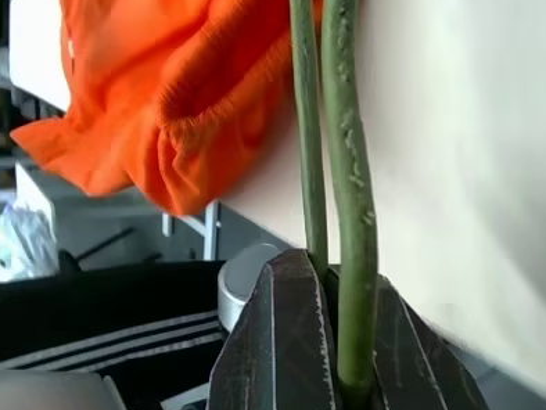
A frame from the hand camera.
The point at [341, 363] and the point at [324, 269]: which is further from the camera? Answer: The point at [324, 269]
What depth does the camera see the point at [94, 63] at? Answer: 29.9 cm
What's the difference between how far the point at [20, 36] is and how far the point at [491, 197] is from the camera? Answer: 49.0 cm
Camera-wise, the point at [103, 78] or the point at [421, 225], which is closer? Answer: The point at [421, 225]
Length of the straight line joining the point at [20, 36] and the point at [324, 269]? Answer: 63.0 cm
